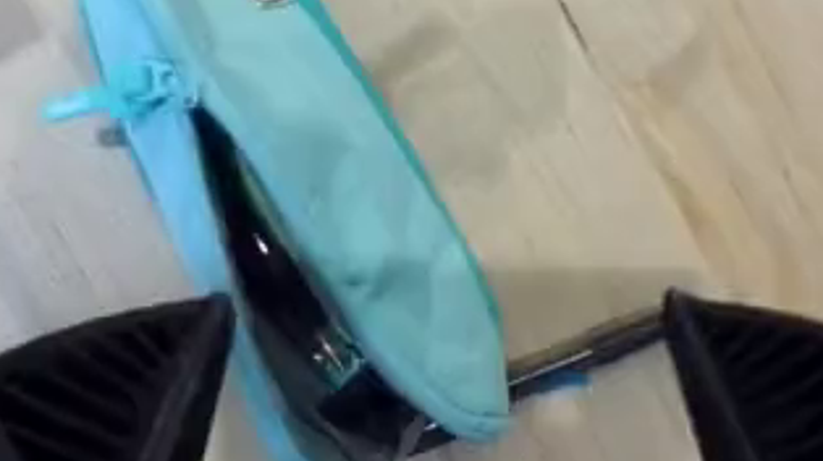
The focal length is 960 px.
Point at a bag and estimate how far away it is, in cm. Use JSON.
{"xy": [300, 205], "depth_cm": 29.7}
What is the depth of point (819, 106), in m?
0.401
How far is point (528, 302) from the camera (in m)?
0.391
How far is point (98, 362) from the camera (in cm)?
17.4
